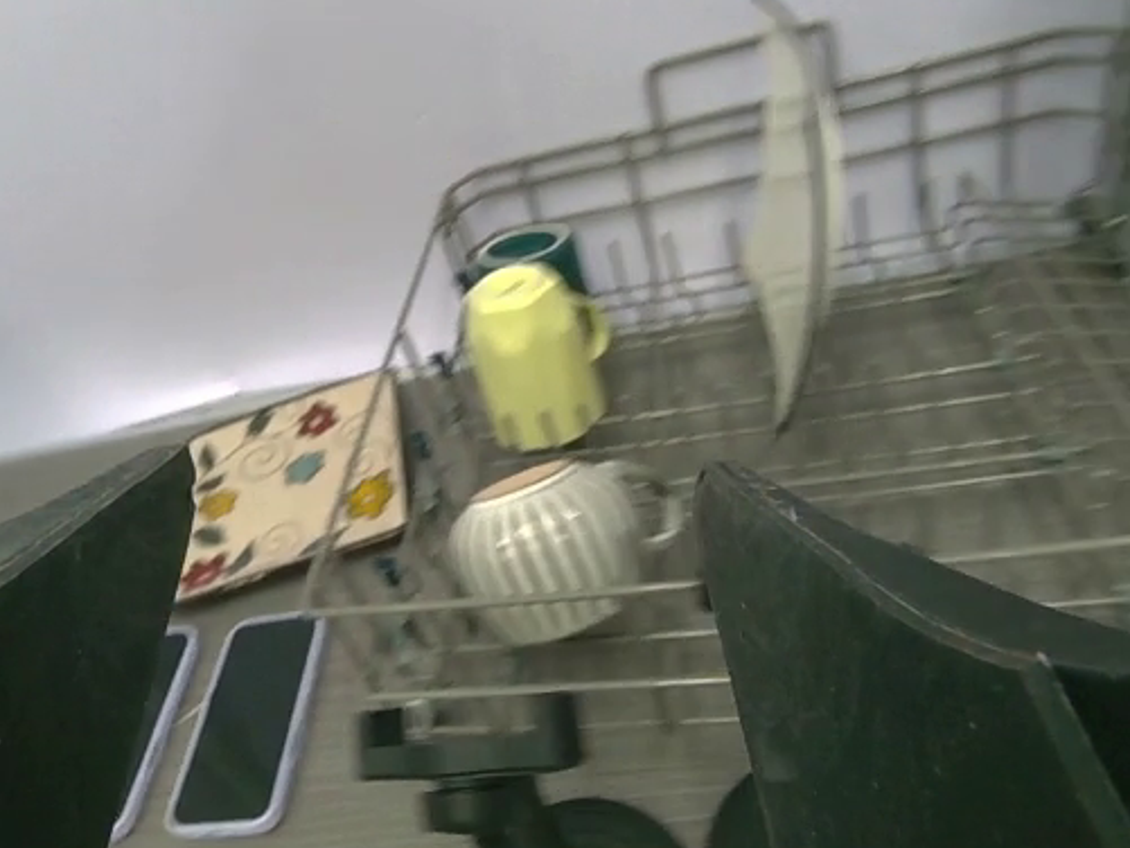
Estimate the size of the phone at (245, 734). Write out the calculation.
True size ~ 14.7 cm
Opposite edges: (219, 834), (277, 616)
Size in the image = sqrt((277 - 219)**2 + (834 - 616)**2) = 226 px
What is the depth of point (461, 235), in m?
0.77
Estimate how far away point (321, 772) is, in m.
0.53
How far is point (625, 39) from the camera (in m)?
0.66
